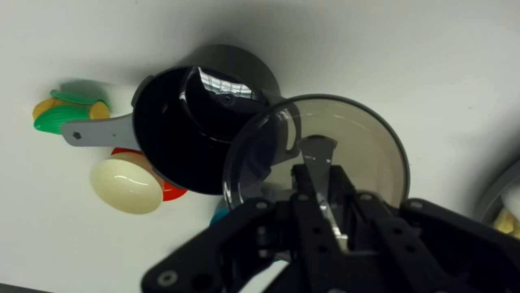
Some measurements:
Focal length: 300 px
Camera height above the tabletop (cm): 28
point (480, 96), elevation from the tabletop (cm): 0
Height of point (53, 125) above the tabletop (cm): 5
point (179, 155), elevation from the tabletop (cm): 6
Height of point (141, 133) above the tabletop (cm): 8
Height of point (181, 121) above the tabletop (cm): 3
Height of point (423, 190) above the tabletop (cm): 0
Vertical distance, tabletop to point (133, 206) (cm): 5
